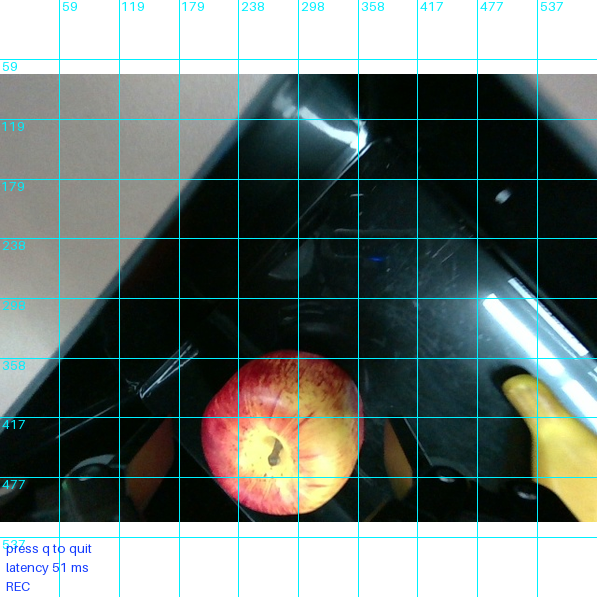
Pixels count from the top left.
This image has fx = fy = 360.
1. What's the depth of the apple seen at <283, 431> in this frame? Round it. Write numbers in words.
Fourteen centimetres.
